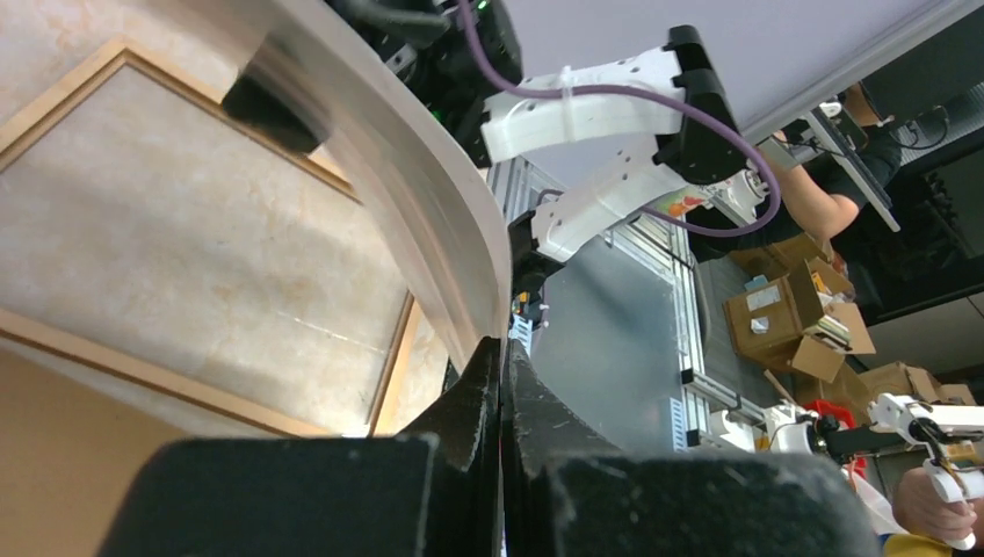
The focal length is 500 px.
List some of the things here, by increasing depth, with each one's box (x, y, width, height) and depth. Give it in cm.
- wooden frame: [0, 39, 421, 397]; 46.6 cm
- cardboard box: [724, 259, 151, 124]; 255.8 cm
- cardboard box: [794, 364, 80, 61]; 279.5 cm
- cardboard box: [860, 362, 81, 41]; 290.4 cm
- cardboard box: [729, 233, 106, 47]; 290.5 cm

